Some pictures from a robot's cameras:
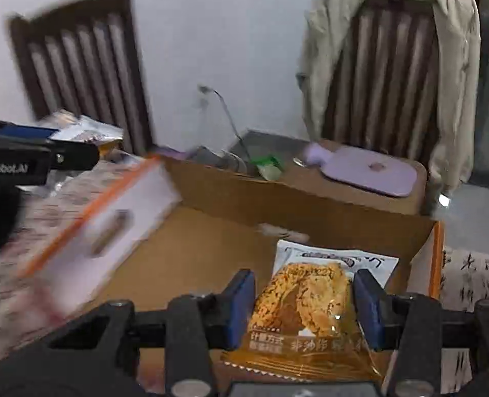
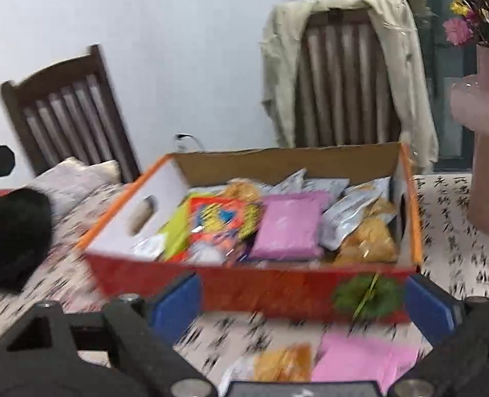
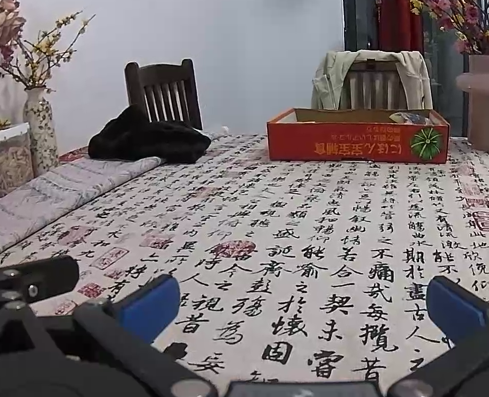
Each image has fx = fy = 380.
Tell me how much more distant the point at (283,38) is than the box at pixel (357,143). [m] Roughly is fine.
around 1.42 m
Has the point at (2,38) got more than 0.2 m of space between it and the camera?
yes
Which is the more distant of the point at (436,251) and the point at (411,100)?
the point at (411,100)
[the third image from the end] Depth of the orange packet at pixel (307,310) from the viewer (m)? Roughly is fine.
around 0.13 m
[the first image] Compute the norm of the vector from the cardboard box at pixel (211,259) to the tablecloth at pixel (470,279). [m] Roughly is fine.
around 0.28 m
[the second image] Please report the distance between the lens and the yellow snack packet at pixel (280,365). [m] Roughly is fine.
around 0.25 m
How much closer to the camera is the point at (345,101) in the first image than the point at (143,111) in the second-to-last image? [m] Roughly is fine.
0.32 m
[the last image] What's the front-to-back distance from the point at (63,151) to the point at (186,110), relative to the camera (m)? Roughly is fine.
around 0.56 m
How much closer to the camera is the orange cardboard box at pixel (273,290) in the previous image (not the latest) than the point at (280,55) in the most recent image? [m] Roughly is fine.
1.79 m
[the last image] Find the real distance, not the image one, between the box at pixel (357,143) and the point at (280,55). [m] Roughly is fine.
around 1.63 m
